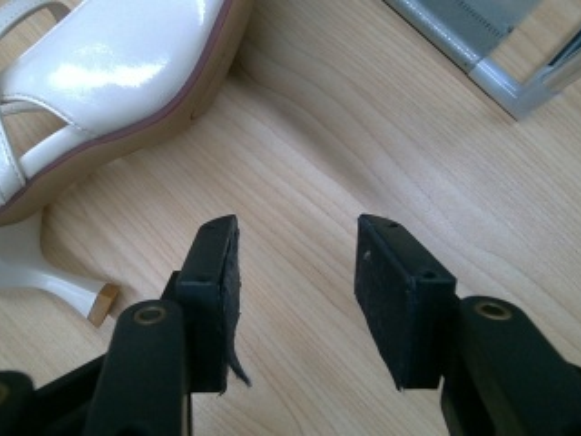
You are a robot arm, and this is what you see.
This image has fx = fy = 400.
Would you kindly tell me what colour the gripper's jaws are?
Black
Compute the depth of point <57, 326> in camera coordinates.
approx. 0.175 meters
Please determine how far apart point <57, 326> and the shoe near <108, 62> are.
approx. 0.123 meters
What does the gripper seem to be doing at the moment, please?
Hovering open over a wood-grain surface
Does point <423, 111> or point <13, 271> sit farther from the camera?
point <423, 111>
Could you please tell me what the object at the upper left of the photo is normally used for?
Wearing on a foot
Checking: how far is the shoe near <108, 62> from my camera right now?
approx. 0.123 meters
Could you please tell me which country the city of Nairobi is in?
Nairobi is in Kenya.
